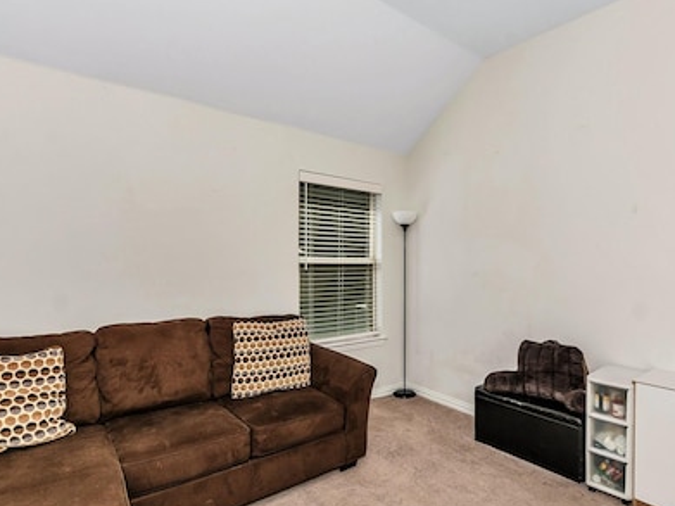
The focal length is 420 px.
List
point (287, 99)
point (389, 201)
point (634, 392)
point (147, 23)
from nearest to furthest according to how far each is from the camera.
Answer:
1. point (634, 392)
2. point (147, 23)
3. point (287, 99)
4. point (389, 201)

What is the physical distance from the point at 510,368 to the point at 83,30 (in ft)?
11.7

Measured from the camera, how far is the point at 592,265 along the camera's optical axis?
257 centimetres

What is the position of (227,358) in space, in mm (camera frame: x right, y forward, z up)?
(-673, 2889, -679)

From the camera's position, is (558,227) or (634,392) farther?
(558,227)

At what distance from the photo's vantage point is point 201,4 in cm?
254

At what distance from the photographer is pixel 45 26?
2521mm

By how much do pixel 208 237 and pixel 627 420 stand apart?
2.93 m

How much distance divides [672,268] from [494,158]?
5.06 feet

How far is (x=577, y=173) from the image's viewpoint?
2.66 metres

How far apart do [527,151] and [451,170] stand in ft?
2.63

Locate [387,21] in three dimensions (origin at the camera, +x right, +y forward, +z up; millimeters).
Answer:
(378, 2887, 1614)

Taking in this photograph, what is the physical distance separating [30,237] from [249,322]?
1.31 m

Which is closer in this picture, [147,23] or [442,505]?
[442,505]

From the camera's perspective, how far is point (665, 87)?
2.19m

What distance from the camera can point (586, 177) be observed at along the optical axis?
2.61 metres

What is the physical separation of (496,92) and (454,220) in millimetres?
1113

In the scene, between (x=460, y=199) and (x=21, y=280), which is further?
(x=460, y=199)

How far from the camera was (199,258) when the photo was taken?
10.5 feet

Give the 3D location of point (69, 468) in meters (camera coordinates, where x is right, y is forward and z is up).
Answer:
(-1.05, 1.92, -0.87)

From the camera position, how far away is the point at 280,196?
3.54 meters

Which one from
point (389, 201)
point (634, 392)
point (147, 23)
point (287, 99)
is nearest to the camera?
point (634, 392)

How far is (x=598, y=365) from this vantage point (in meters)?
2.54
